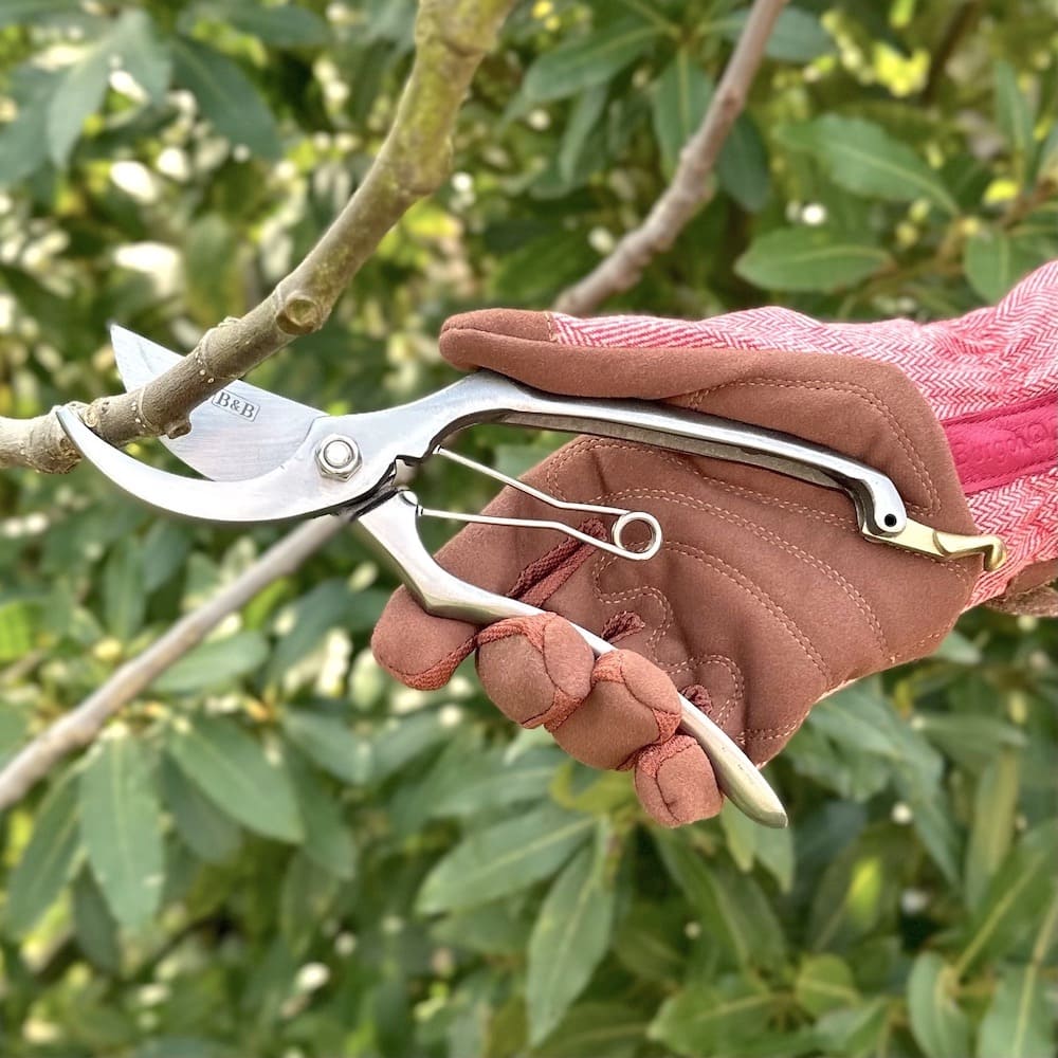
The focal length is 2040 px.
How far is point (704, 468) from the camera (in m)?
0.485
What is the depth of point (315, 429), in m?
0.456
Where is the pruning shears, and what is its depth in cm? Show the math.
Position in the image: (399, 441)
Edges: (62, 416), (996, 562)
Span in pixels = sqrt((996 - 62)^2 + (562 - 416)^2) = 945 px
True span ≈ 21.0 cm
Depth = focal length * true span / span in pixels = 2040 * 21.0 / 945 = 45.3 cm
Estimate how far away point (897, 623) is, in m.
0.474
